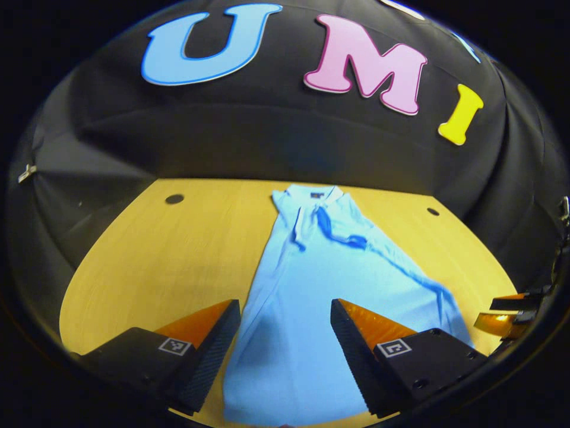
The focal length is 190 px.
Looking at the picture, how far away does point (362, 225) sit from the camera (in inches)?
15.94

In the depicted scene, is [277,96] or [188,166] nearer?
[277,96]

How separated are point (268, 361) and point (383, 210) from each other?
49.3 centimetres

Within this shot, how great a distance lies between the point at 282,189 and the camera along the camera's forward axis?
534 millimetres

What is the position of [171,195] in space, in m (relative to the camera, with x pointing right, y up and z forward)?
(-0.310, 0.058, 0.451)

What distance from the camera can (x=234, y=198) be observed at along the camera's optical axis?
1.539ft

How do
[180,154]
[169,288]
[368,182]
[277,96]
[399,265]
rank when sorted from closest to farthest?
[169,288] → [399,265] → [277,96] → [180,154] → [368,182]

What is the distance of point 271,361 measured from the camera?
15.6cm

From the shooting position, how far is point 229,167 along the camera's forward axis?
51.6 cm

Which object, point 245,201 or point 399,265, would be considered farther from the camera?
point 245,201

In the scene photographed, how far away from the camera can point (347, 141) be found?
45.7 cm

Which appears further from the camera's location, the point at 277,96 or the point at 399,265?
the point at 277,96

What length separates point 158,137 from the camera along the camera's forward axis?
387 mm

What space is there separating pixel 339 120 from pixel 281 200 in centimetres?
27.3

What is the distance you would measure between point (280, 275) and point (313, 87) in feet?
1.432

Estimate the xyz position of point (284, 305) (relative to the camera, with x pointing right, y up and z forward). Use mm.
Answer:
(-2, -140, 230)

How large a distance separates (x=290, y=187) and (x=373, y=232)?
26.0cm

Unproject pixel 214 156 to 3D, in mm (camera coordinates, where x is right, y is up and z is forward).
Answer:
(-193, 179, 475)

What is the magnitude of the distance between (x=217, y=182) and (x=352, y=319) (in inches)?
21.30

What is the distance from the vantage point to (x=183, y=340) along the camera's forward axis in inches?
2.64

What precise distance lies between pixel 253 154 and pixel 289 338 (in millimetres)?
472

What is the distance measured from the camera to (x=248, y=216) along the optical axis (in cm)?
40.6

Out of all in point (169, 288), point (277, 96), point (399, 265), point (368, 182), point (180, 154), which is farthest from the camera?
point (368, 182)
